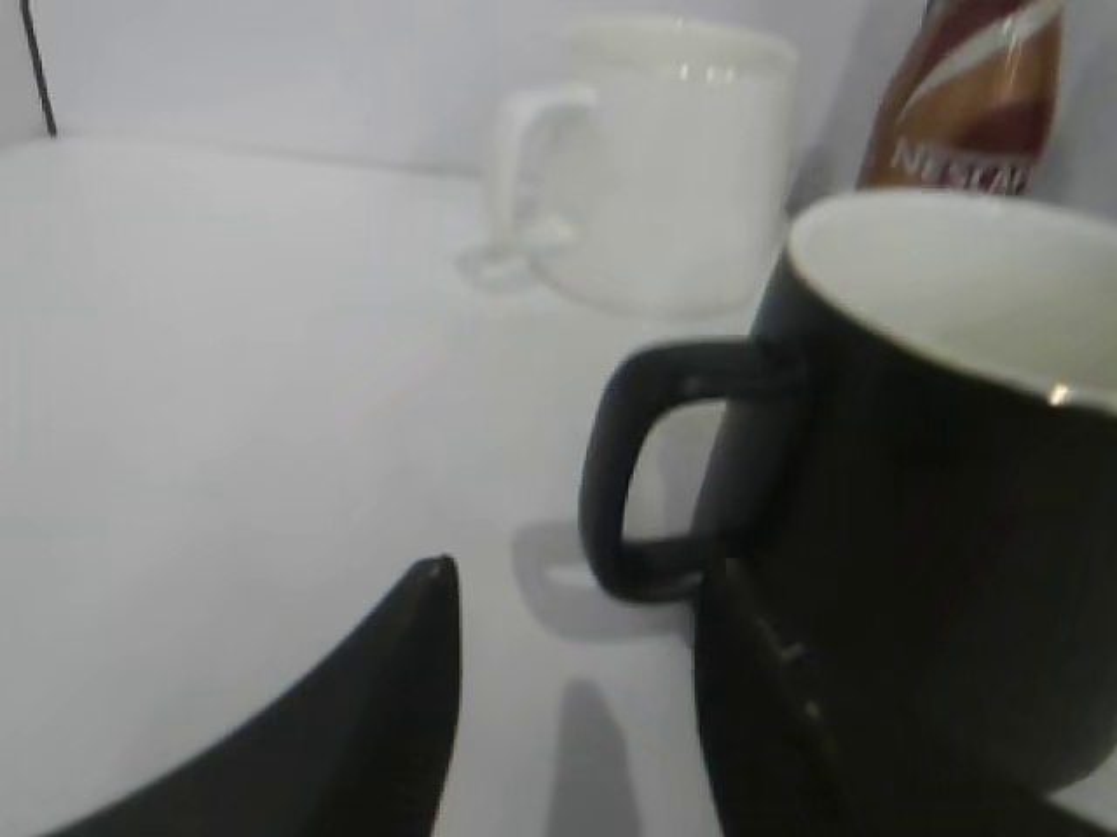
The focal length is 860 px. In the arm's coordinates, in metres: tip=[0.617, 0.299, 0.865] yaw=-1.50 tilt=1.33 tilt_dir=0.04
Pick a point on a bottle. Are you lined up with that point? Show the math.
Bottle: at (967, 112)
Spot straight below the gripper: (541, 803)
Offset right in the picture ≈ 0.128 m
Offset up in the picture ≈ 0.201 m
Picture right, in the arm's axes = (cos(yaw), sin(yaw)) = (cos(-1.50), sin(-1.50)) = (0.071, -0.997)
Picture up, in the arm's axes = (-sin(yaw), cos(yaw)) = (0.997, 0.071)
Move = offset right * picture right + offset up * picture up = 0.128 * (0.071, -0.997) + 0.201 * (0.997, 0.071) = (0.209, -0.113) m
Goal = tip + move = (0.617, 0.299) + (0.209, -0.113) = (0.826, 0.186) m
Distance to move = sqrt(0.209^2 + (-0.113)^2) = 0.238 m
Lined up (within 0.02 m)? 0.238 >= 0.02, so no
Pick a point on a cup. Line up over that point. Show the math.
Cup: at (660, 164)
Spot straight below the gripper: (541, 803)
Offset right in the picture ≈ 0.030 m
Offset up in the picture ≈ 0.187 m
Picture right, in the arm's axes = (cos(yaw), sin(yaw)) = (cos(-1.50), sin(-1.50)) = (0.071, -0.997)
Picture up, in the arm's axes = (-sin(yaw), cos(yaw)) = (0.997, 0.071)
Move = offset right * picture right + offset up * picture up = 0.030 * (0.071, -0.997) + 0.187 * (0.997, 0.071) = (0.189, -0.017) m
Goal = tip + move = (0.617, 0.299) + (0.189, -0.017) = (0.806, 0.282) m
Distance to move = sqrt(0.189^2 + (-0.017)^2) = 0.190 m
Lined up before moving (within 0.02 m)? 0.190 >= 0.02, so no
